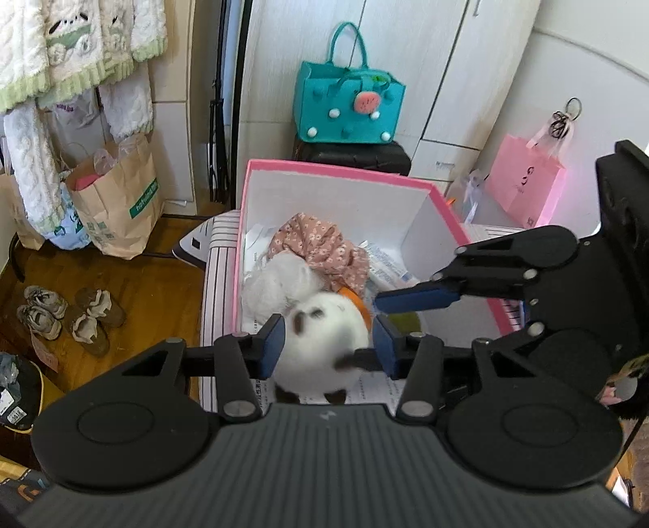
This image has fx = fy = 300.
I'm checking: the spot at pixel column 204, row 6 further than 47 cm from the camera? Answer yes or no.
Yes.

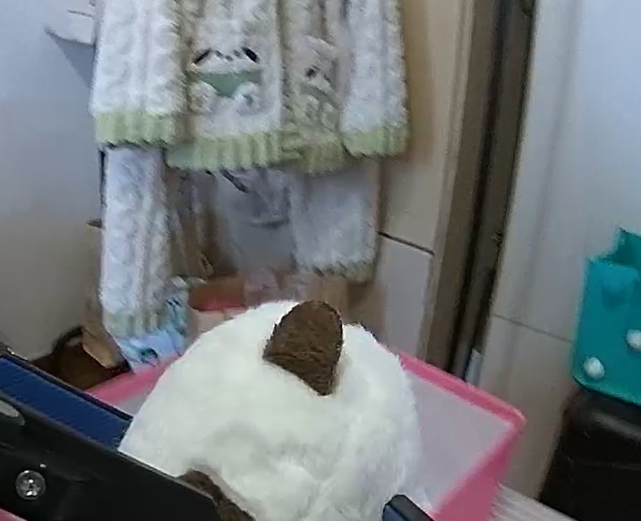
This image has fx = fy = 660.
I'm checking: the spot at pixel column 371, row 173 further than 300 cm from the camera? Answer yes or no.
No.

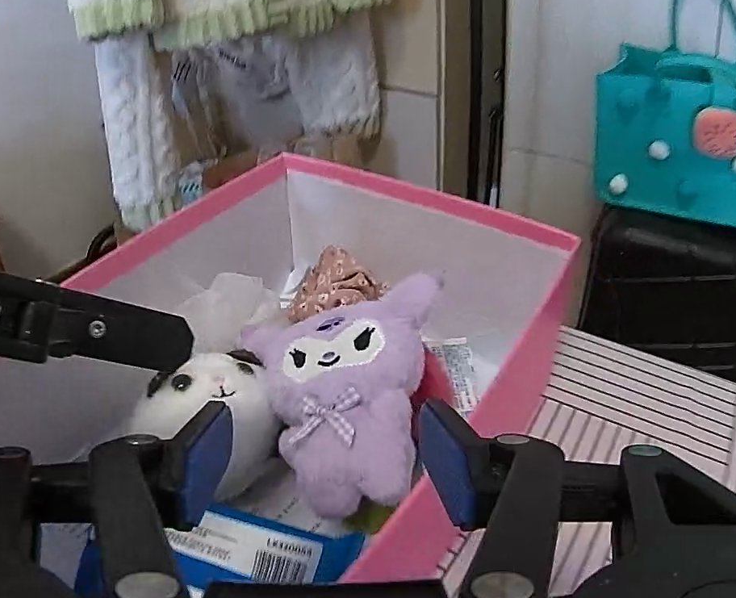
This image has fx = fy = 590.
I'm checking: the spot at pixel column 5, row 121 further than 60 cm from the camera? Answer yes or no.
Yes.

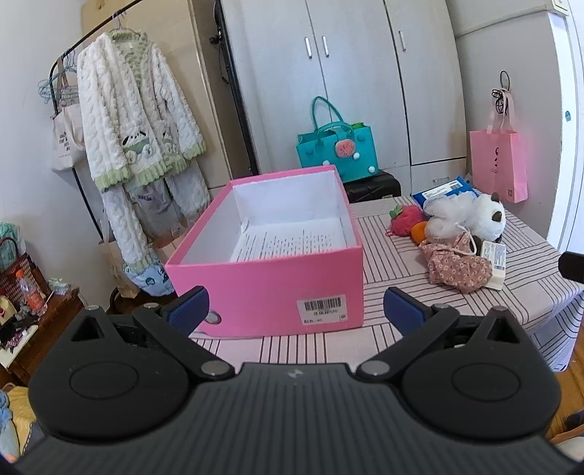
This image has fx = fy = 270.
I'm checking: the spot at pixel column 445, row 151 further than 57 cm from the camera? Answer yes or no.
Yes.

